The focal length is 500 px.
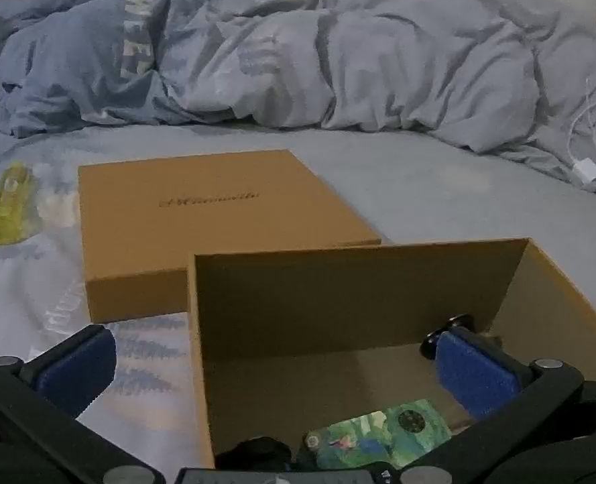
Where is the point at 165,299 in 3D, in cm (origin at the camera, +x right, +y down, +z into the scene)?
(-11.3, 5.0, 41.8)

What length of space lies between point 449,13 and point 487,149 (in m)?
0.338

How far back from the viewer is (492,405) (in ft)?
0.351

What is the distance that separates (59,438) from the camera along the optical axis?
67 millimetres

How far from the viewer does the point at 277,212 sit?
1.686 ft

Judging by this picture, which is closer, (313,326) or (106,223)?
(313,326)

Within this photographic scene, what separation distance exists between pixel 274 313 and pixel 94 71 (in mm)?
643

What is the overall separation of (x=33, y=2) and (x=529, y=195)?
1.158 m

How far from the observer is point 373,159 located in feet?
2.643

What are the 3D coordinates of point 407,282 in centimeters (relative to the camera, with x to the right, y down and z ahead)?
(8.4, 3.1, 37.7)

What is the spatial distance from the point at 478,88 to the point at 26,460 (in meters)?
0.996

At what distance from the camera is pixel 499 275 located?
401 mm

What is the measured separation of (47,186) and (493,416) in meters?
0.646

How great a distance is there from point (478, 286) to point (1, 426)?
0.385m

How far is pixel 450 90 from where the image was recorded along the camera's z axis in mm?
931

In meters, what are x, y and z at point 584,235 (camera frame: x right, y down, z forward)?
(0.427, -0.005, 0.660)

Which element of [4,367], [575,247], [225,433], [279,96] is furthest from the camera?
[279,96]

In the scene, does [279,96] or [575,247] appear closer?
[575,247]

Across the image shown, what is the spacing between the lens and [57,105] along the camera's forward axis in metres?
0.755

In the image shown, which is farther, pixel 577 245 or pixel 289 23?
pixel 289 23

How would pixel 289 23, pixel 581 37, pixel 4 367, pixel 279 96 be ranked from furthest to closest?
pixel 581 37 → pixel 289 23 → pixel 279 96 → pixel 4 367

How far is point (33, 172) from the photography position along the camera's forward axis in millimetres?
630

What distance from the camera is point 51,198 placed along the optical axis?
577 mm
